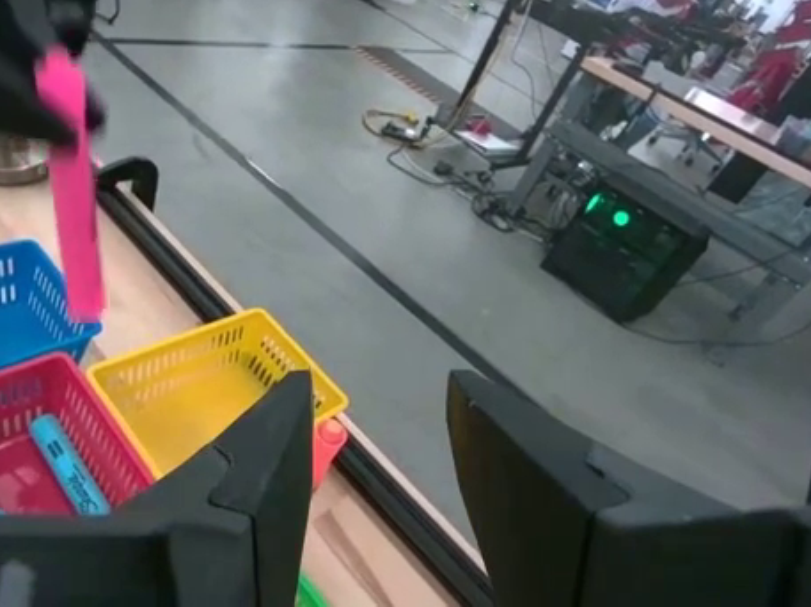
the pink marker lateral offset relative to the gripper - Left: 117 mm.
the pink marker forward distance from tips along the approach axis - 143 mm.
